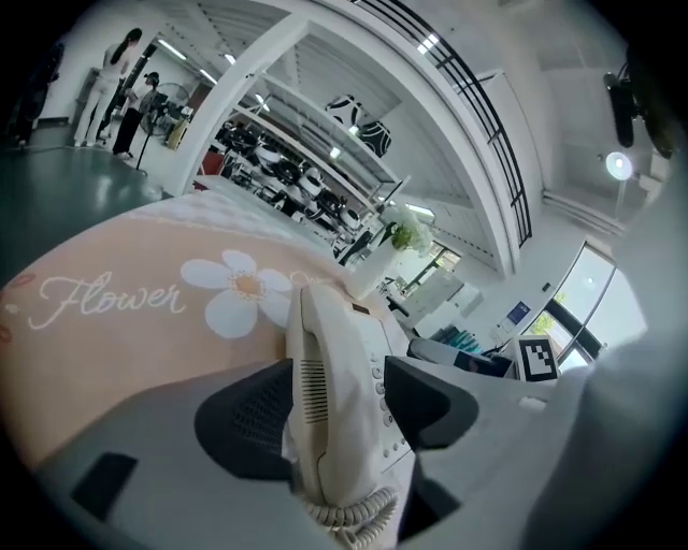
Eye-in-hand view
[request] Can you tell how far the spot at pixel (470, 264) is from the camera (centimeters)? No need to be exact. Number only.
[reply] 349
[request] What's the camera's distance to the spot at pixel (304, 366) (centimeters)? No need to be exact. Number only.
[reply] 12
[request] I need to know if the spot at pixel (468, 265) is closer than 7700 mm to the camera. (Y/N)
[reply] Y.
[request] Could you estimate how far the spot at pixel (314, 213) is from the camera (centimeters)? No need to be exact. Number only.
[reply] 164
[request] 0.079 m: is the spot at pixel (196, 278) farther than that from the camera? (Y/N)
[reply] Y.
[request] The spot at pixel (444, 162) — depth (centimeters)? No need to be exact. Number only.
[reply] 200
